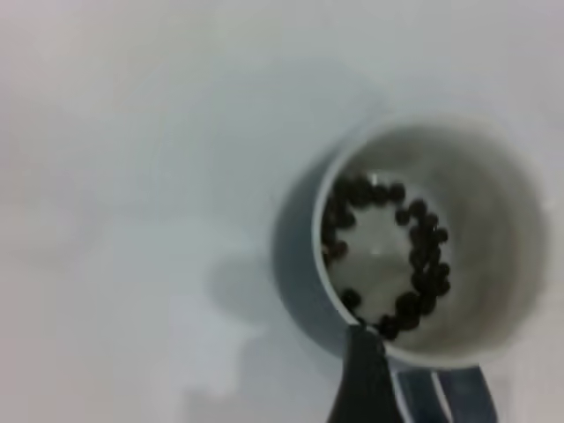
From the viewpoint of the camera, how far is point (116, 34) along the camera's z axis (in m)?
0.26

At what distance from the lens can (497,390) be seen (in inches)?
10.23

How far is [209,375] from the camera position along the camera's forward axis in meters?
0.25

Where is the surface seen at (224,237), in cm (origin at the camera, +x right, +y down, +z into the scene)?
(-2.5, 1.0, 25.4)

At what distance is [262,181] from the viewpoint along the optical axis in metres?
0.26

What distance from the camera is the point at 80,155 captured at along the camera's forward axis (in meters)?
0.25

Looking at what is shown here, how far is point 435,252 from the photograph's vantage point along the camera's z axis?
253 millimetres

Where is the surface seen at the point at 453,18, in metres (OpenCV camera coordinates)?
(0.088, -0.099, 0.271)

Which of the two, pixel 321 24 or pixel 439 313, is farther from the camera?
pixel 321 24

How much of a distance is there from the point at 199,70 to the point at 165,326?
0.12 m

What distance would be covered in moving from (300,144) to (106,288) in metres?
0.11

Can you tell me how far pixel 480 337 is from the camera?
18.8 centimetres

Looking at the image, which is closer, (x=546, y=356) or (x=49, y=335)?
(x=49, y=335)

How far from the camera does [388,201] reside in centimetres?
25.8

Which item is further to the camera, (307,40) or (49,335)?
(307,40)

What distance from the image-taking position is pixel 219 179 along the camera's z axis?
257 millimetres

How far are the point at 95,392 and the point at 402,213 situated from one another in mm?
165

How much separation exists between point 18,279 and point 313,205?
0.14 meters

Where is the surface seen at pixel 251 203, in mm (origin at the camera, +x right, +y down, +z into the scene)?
(-12, -6, 256)

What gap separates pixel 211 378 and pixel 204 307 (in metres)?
0.03

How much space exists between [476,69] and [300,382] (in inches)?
6.96
